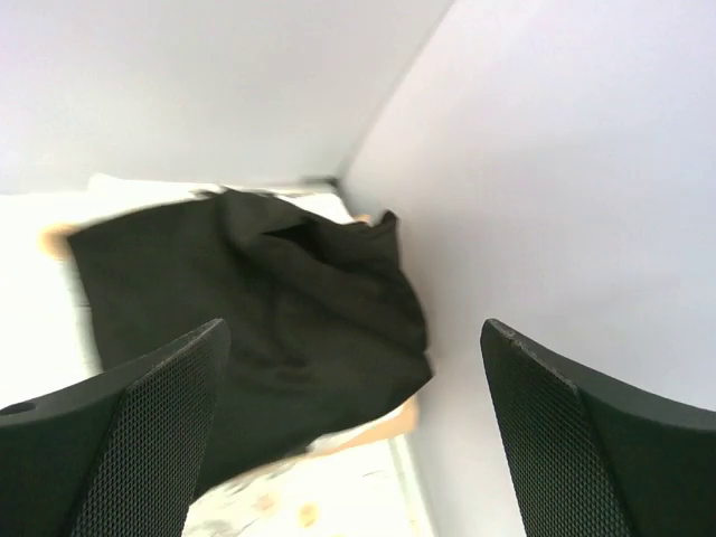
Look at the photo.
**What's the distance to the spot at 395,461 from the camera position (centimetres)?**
About 43.4 centimetres.

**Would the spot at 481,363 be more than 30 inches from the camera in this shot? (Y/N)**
N

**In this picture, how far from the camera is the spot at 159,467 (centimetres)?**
Estimated at 9.8 centimetres.

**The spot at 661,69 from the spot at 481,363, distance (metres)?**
About 0.238 metres apart.

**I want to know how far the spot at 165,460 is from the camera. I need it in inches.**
That's 4.0 inches.

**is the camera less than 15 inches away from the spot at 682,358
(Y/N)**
Y

